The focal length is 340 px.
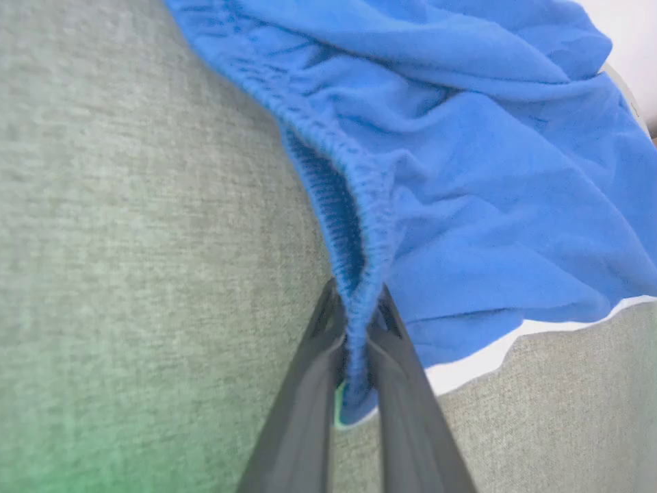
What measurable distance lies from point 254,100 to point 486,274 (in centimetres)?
10.2

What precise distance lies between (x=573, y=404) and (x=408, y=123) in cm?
16.2

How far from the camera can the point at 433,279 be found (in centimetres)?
11.7

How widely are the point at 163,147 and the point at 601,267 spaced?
19.9 centimetres

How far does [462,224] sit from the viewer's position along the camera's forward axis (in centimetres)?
12.7

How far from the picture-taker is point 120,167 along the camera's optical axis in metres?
0.087

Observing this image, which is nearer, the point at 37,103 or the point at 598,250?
the point at 37,103

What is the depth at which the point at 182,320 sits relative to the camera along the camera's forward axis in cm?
8.6

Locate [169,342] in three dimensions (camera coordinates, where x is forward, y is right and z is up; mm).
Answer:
(84, -37, -22)

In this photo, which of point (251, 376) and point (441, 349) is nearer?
point (251, 376)

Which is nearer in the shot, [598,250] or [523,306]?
[523,306]

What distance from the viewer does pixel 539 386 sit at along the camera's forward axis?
0.147 metres

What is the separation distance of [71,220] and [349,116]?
0.261ft

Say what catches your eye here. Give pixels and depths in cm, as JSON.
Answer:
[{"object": "gathered waistband", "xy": [341, 158], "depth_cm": 9.1}]

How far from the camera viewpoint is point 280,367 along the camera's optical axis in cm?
9.4

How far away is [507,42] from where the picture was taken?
0.411 feet

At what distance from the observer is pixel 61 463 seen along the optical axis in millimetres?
72

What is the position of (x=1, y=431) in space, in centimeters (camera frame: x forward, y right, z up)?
(6.9, -6.3, -3.6)
